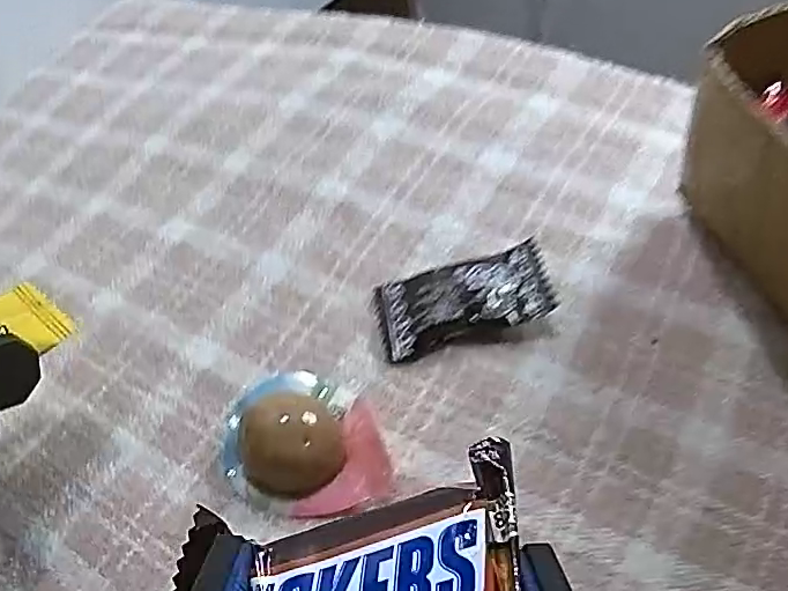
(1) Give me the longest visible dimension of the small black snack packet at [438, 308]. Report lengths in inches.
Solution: 2.0 in.
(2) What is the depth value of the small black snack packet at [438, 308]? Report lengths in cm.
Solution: 20.2 cm.
